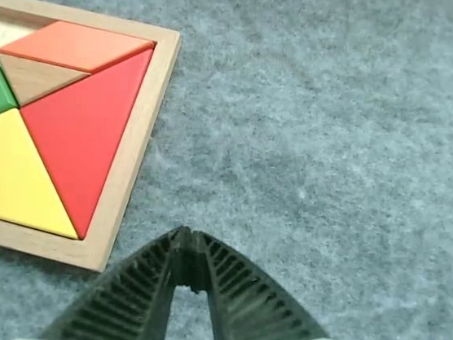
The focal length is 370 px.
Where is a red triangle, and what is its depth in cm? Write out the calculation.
Location: (76, 125)
Edge pixels: (22, 109), (118, 144)
Size in pixels = √((118 − 22)² + (144 − 109)²) = 102 px
Actual size ≈ 4.7 cm
Distance = focal length × actual size / size in pixels = 370 × 4.7 / 102 = 17.0 cm
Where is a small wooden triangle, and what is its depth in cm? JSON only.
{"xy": [32, 80], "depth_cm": 17.0}
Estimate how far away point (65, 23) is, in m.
0.18
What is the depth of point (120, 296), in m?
0.09
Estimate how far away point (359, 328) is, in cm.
14.6
